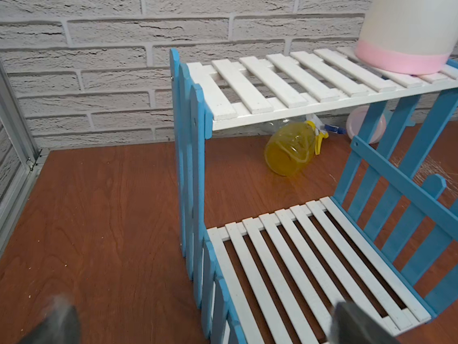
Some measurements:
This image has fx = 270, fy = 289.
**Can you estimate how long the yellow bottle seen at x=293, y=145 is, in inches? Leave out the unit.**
5.0

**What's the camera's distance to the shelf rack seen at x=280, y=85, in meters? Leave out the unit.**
0.238

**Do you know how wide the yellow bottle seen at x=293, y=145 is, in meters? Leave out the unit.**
0.087

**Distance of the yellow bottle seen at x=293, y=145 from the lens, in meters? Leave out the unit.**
0.542

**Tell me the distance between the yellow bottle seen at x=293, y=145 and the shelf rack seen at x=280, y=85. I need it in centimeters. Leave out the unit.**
32.4

